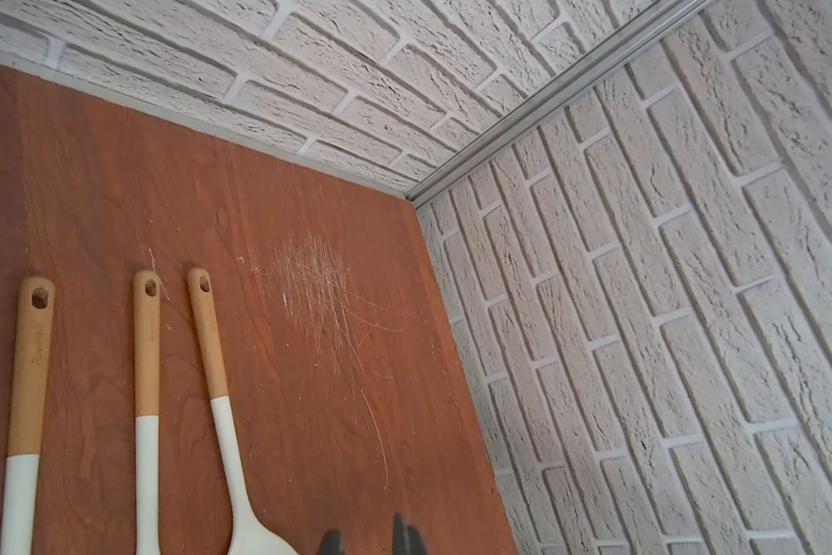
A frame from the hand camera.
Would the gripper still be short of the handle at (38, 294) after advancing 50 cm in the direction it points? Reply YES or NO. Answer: NO.
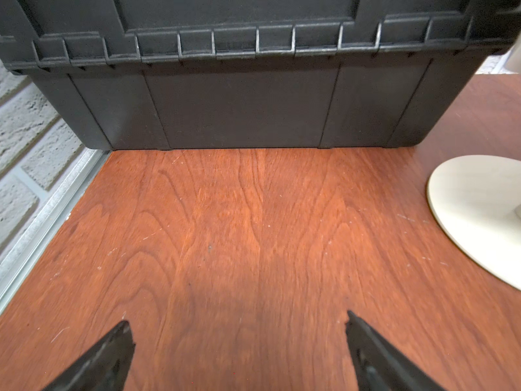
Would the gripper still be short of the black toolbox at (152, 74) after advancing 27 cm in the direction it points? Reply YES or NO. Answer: NO.
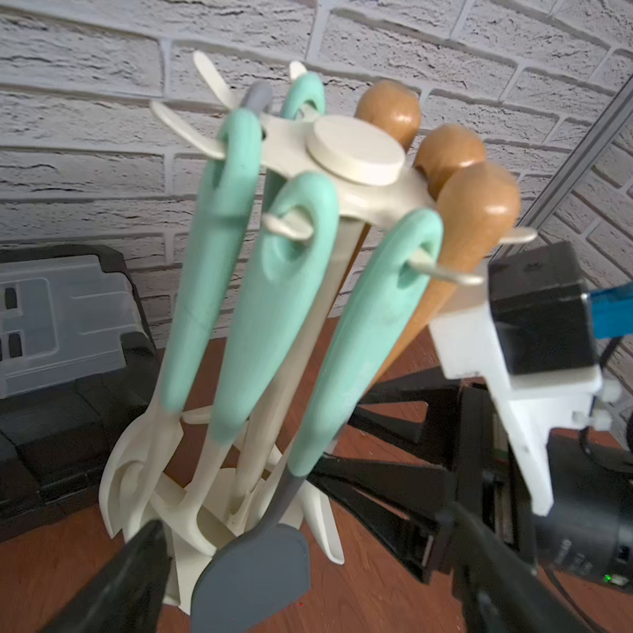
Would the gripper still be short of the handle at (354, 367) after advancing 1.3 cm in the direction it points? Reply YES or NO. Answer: YES.
